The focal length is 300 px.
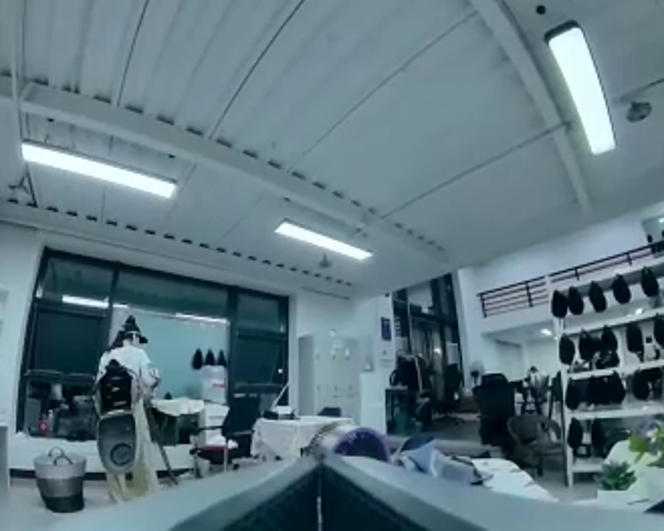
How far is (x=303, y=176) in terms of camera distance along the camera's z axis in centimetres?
230.2

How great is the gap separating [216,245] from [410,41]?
8.251 ft

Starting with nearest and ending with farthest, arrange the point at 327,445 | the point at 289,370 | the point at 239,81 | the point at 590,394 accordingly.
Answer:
the point at 327,445
the point at 239,81
the point at 590,394
the point at 289,370

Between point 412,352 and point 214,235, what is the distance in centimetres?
299.7

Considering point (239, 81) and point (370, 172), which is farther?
point (370, 172)

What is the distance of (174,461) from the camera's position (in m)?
2.382

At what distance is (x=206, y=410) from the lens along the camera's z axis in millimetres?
2472

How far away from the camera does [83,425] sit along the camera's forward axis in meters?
2.074

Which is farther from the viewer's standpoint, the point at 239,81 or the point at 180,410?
the point at 180,410

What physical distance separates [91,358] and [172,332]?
861mm

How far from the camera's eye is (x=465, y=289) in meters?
4.172

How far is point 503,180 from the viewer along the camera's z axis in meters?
2.325

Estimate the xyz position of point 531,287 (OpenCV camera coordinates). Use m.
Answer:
(2.806, 0.241, 3.894)

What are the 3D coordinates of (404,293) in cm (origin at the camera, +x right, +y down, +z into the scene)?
(102.0, 38.4, 421.0)

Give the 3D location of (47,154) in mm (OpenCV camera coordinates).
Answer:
(-1605, -707, 1326)

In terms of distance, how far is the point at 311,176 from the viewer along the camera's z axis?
230.8cm

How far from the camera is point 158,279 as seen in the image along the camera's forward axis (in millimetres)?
2996

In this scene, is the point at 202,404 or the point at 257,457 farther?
the point at 202,404

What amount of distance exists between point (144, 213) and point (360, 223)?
192.6 cm

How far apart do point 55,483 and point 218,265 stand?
2.463 metres

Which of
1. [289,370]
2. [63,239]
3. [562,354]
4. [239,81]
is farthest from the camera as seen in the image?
[289,370]

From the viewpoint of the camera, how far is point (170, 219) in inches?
102.31

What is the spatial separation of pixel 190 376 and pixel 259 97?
2.666 metres
